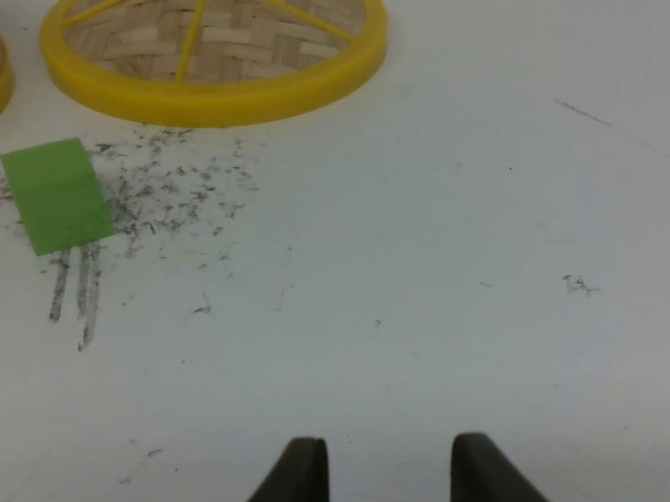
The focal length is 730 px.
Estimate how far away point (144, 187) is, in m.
0.365
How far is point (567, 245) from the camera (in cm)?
33.2
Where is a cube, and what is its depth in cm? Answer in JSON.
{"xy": [49, 169], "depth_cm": 31.5}
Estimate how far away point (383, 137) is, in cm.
39.9
